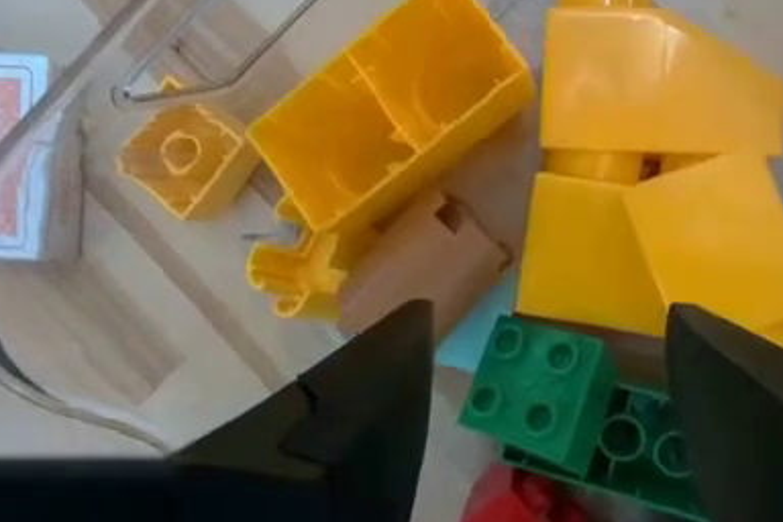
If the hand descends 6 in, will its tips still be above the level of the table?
No.

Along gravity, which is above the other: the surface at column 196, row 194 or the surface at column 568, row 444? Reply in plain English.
It's the surface at column 568, row 444.

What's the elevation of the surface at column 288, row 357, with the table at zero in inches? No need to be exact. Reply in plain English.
It's 0 in up.

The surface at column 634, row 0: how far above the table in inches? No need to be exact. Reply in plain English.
Its height is 1 in.

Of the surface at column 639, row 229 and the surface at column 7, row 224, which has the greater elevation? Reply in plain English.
It's the surface at column 639, row 229.

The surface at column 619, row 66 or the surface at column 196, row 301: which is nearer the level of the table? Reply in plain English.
The surface at column 196, row 301 is lower.

